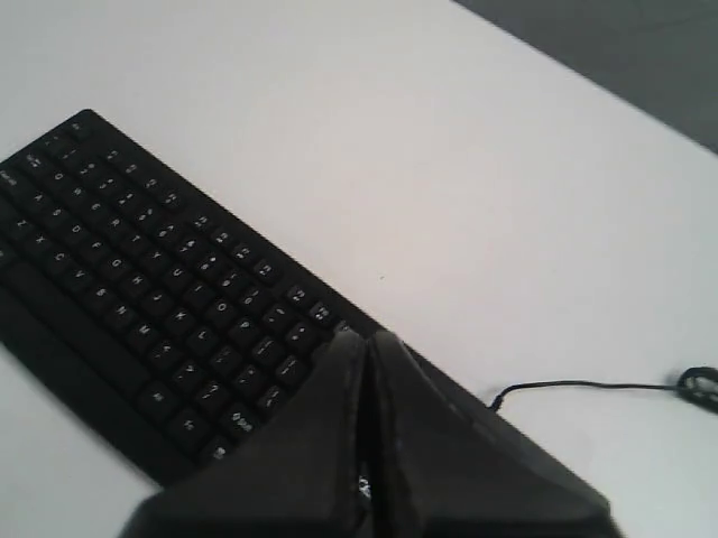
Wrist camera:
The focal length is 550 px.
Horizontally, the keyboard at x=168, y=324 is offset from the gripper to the left.
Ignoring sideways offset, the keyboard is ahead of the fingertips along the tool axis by 195 millimetres.
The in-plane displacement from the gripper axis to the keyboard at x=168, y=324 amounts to 113 millimetres to the left and 86 millimetres down.
